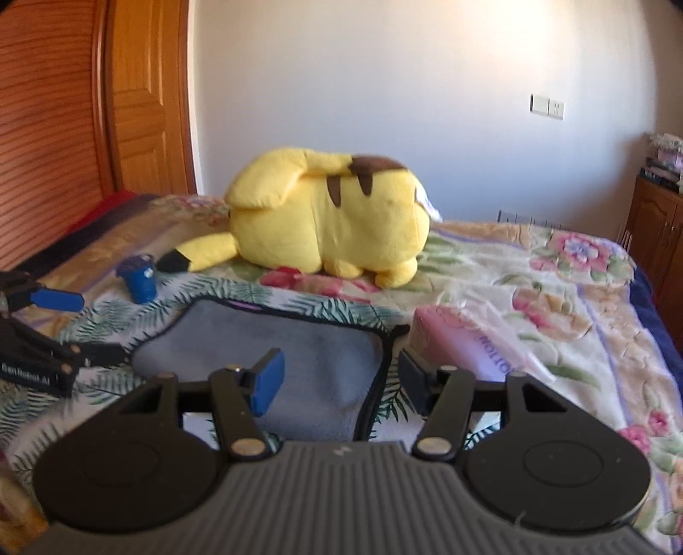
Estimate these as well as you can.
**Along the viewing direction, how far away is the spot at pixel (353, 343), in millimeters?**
362mm.

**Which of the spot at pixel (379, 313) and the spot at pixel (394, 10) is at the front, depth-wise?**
The spot at pixel (379, 313).

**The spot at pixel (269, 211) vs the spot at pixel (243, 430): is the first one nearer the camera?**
No.

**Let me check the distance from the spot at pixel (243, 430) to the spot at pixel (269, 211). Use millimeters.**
485mm.

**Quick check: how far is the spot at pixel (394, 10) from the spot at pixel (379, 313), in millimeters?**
1363mm.

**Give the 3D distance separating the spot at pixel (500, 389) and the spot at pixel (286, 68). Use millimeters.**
1607mm.

